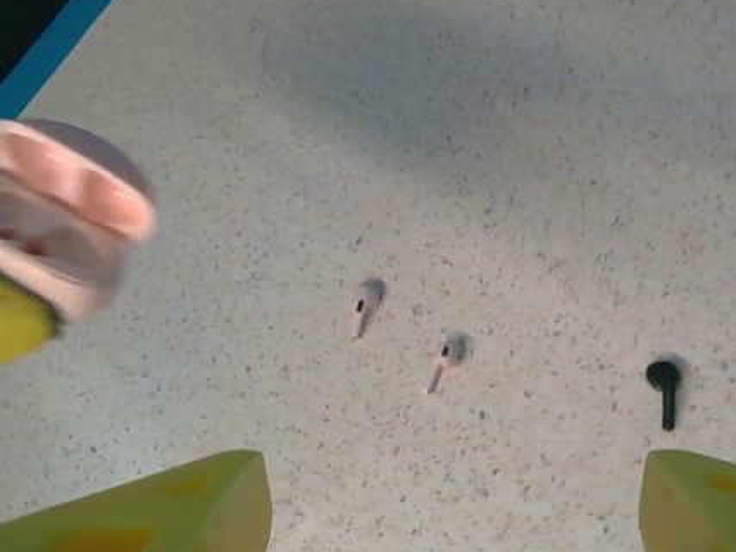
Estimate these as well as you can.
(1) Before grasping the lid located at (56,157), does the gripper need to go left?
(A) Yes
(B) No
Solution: (A)
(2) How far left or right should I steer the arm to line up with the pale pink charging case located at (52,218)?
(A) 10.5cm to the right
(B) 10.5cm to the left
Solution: (B)
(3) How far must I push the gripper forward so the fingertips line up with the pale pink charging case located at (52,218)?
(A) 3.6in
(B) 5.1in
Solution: (A)
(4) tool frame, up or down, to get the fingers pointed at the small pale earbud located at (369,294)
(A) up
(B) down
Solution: (B)
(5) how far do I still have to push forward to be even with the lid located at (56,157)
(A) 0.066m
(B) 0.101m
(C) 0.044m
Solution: (B)
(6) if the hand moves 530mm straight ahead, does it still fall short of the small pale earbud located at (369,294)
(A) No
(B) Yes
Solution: (A)
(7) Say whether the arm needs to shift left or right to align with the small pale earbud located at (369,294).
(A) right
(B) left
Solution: (B)
